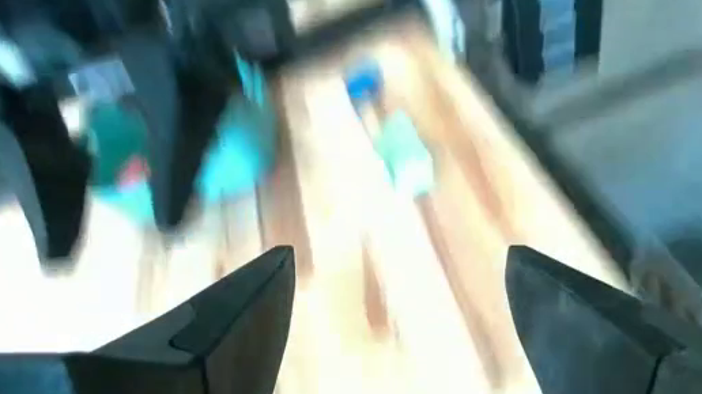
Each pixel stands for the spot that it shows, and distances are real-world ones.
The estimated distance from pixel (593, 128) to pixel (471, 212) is 131.1 centimetres.
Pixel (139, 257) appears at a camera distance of 42.7 centimetres.
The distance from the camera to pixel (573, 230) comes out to 28.6 centimetres.
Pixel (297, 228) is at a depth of 37.7 centimetres.
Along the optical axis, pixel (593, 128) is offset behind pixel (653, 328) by 133.9 centimetres.
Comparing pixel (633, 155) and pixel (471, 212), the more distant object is pixel (633, 155).
